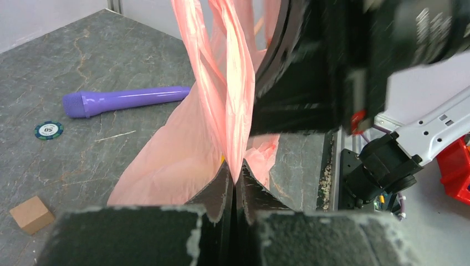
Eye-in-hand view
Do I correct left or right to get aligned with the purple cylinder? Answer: left
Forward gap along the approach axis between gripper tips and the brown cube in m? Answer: approx. 0.032 meters
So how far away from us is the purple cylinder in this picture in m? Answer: approx. 0.457 meters
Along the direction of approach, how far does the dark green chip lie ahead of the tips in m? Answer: approx. 0.182 meters
